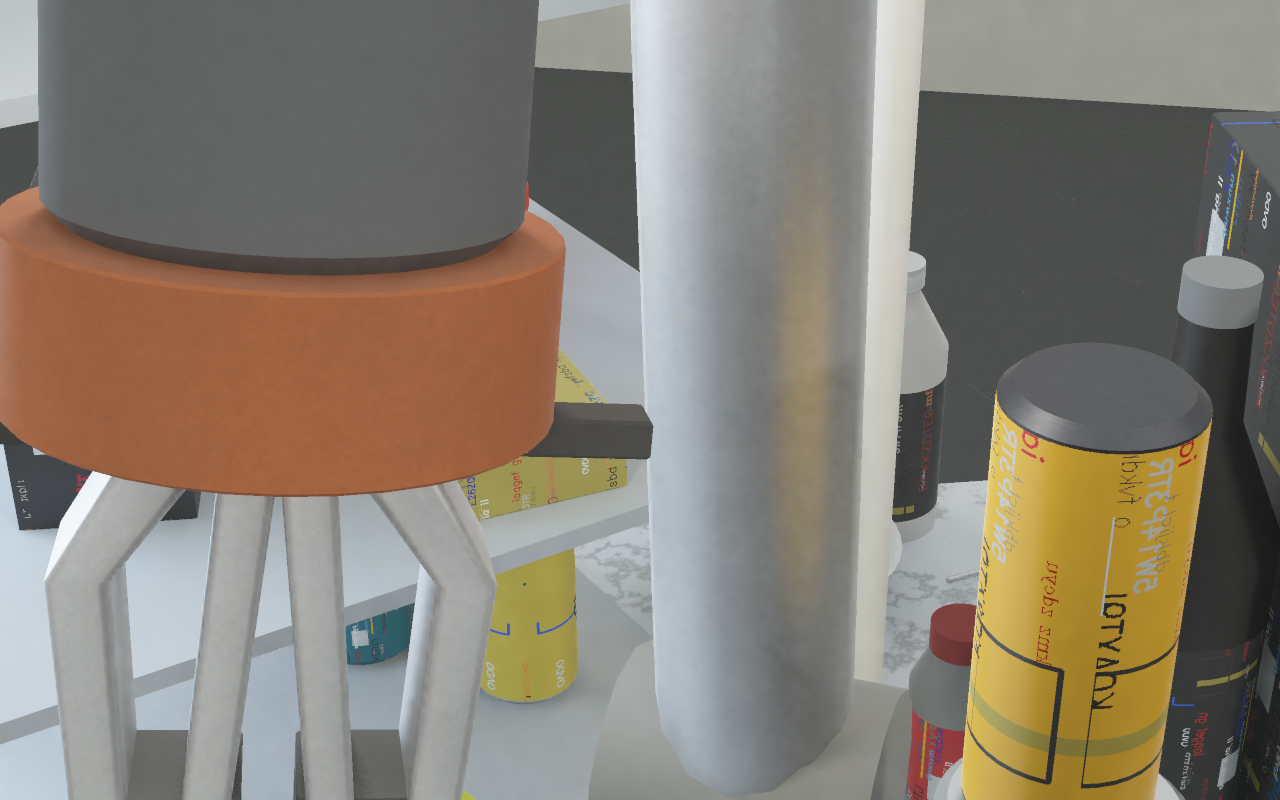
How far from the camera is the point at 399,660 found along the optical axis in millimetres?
1034

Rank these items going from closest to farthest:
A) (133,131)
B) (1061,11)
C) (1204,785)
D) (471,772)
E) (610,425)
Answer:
(133,131) < (610,425) < (1204,785) < (471,772) < (1061,11)

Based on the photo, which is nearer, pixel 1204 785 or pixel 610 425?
pixel 610 425

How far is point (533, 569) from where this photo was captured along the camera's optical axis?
958mm

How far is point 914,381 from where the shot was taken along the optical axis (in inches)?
43.01

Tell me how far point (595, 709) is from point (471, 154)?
0.763m

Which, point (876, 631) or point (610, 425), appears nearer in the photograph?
point (610, 425)

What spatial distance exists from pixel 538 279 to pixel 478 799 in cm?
70.4

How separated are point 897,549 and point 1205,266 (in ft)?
1.123

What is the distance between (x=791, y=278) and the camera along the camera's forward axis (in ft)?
1.725

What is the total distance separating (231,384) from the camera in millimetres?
245

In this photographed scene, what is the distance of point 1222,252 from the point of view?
881 mm

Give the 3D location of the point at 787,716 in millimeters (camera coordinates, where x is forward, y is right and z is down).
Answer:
(610, 45, 98)

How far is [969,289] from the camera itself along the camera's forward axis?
318.4 cm

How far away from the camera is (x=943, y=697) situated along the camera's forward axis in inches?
34.93

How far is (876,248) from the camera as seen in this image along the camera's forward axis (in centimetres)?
77.2

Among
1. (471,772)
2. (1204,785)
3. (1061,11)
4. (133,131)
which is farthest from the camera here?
(1061,11)

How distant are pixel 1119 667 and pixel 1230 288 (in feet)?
0.927

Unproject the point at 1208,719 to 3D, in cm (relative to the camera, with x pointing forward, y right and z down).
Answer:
(81.4, 23.4, 13.1)

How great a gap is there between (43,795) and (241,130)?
2.527ft

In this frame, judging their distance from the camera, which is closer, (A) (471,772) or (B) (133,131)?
(B) (133,131)

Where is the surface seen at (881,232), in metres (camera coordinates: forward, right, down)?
(0.768, 0.094, -0.065)

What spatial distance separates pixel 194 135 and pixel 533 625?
74.4 centimetres
